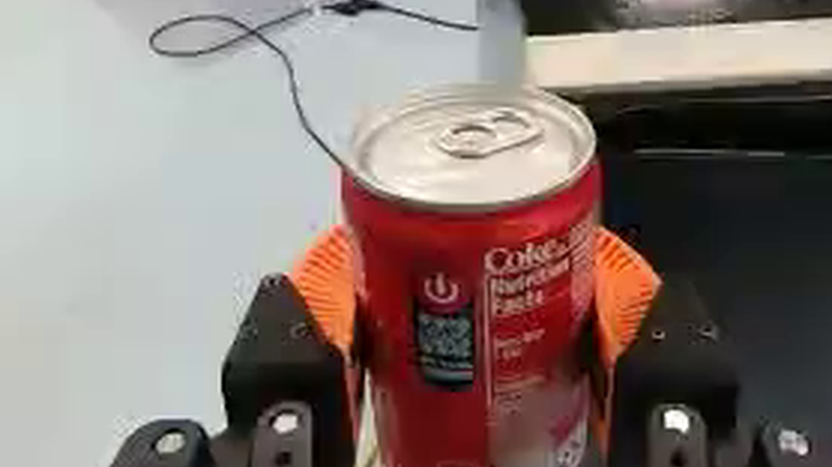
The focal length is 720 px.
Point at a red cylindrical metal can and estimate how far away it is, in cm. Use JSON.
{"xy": [471, 187], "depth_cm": 14.7}
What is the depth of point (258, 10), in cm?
201.4
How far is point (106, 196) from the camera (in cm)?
143.1
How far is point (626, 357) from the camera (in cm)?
14.1
